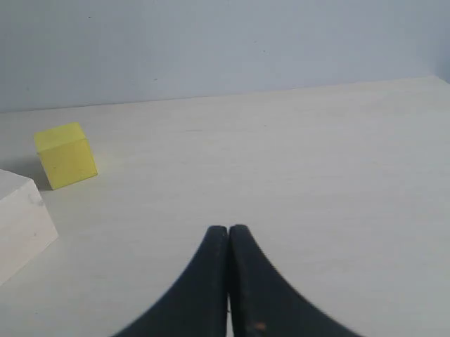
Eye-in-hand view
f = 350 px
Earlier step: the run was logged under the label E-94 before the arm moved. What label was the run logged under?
The run was logged under the label E-94.
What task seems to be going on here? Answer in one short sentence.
A robot gripper seems to be working with blocks on a table, perhaps about to pick one up.
teleop check: sideways distance from claw to the yellow cube @ (66,155)?
Left: 8.0 in
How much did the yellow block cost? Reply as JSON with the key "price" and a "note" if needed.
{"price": null, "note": "The photo can't show what the block cost."}
how far left or right do the fingers have to go to be in line with the spot @ (21,220)
Left: 7.9 in
In gripper-forward terms, how far away is the spot @ (21,220) from the tips?
8.0 in
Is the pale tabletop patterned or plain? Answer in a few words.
Mostly plain
How far forward of the tool tip is the yellow cube @ (66,155), along the tool axis?
12.8 in
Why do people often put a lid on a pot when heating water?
A lid keeps heat in, so the water boils sooner.
